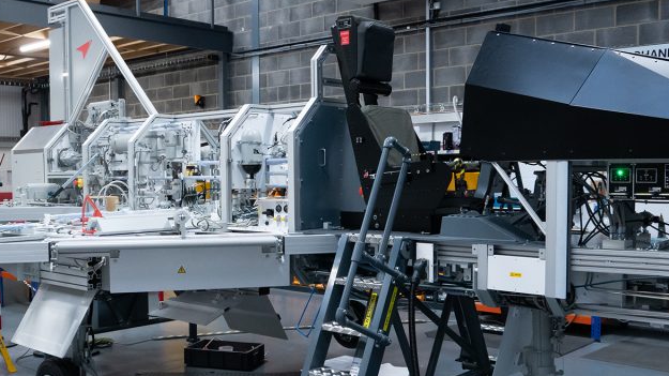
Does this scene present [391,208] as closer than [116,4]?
Yes

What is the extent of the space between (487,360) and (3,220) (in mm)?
3654

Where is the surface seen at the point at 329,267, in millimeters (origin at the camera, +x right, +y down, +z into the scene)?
(-32, 457, 4112)

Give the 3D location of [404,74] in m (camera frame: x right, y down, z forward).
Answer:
(0.85, -1.40, 8.93)

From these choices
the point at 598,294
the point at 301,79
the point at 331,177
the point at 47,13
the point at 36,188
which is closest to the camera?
the point at 598,294

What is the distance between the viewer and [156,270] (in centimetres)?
359

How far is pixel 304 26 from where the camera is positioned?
990 centimetres

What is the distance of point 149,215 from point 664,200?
8.38ft

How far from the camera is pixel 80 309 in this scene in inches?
146

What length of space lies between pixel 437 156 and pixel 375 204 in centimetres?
54

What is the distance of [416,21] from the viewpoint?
8.78 meters

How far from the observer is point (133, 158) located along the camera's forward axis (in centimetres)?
648

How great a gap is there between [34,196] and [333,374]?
487cm

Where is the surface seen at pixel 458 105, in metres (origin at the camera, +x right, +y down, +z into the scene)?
(1.42, -0.94, 8.33)

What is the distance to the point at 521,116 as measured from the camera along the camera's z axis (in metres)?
2.98

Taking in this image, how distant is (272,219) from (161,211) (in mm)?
753

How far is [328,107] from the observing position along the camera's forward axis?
421 cm

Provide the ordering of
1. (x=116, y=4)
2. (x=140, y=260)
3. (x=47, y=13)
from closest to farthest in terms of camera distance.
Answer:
1. (x=140, y=260)
2. (x=47, y=13)
3. (x=116, y=4)

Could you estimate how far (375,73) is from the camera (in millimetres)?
4003

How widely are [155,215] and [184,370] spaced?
2.08 metres

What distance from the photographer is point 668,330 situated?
6.95 m

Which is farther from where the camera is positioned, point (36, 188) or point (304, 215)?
point (36, 188)

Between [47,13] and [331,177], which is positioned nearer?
[331,177]
